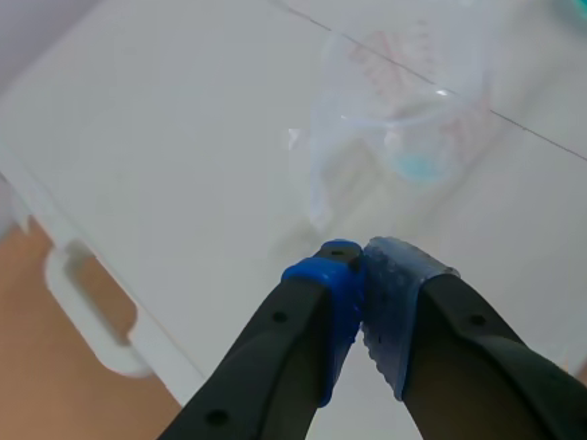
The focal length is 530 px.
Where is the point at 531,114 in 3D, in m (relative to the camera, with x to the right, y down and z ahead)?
(0.152, -0.067, 0.334)

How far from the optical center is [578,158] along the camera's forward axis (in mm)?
310

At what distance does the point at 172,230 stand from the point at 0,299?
459mm

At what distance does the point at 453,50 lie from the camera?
379 mm

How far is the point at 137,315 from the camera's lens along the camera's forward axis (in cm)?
36.2

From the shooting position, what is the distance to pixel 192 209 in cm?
38.8

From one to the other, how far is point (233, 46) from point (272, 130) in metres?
0.106

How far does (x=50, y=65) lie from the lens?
0.533 meters

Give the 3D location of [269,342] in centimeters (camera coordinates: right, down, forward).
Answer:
(-0.4, 2.0, 8.4)

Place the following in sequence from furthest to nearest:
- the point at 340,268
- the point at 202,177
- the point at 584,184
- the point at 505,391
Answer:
the point at 202,177
the point at 584,184
the point at 340,268
the point at 505,391

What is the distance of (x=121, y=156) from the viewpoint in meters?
0.439

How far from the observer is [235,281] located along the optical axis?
0.348 meters

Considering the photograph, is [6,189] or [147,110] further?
[6,189]

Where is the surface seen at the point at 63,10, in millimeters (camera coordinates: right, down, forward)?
(-282, -259, 672)

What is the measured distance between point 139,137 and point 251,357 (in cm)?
39.2

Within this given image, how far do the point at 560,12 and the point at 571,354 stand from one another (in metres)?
0.239

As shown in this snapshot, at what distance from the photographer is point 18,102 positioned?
52.1 centimetres

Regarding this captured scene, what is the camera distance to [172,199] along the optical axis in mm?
400

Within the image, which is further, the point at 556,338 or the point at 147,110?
the point at 147,110

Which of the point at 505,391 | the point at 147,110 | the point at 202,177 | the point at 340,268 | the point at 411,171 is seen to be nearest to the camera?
the point at 505,391

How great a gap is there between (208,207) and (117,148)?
0.380ft

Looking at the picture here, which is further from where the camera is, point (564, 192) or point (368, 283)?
point (564, 192)

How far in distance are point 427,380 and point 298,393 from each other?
26 mm
